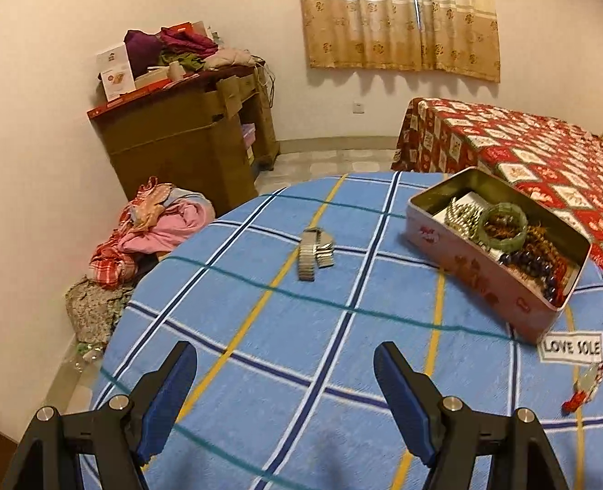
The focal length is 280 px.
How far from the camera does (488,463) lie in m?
0.112

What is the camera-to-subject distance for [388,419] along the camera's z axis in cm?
15.8

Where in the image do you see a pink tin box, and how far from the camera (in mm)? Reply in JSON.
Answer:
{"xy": [483, 270], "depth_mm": 217}

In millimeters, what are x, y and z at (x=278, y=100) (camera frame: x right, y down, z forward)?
(-159, -1110, 1962)

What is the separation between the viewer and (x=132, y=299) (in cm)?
26.2

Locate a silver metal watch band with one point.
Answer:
(310,246)

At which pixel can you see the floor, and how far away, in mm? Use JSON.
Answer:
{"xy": [83, 397], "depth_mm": 720}

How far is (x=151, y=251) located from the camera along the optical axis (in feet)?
3.195

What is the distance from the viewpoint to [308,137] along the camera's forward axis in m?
2.151

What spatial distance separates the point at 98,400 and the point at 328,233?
0.295m

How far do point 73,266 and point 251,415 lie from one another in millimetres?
1123

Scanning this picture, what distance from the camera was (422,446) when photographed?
0.192 feet

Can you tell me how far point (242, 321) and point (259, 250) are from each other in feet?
0.311

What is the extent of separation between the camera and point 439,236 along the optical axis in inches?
10.13

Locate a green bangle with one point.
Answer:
(502,223)

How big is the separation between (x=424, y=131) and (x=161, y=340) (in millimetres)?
1179

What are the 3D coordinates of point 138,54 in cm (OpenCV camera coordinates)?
(-69.8, -87.5, 88.4)

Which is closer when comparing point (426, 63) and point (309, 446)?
point (309, 446)

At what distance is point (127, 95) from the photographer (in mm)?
873

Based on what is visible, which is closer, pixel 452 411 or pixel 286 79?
pixel 452 411

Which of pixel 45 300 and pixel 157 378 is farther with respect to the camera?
pixel 45 300
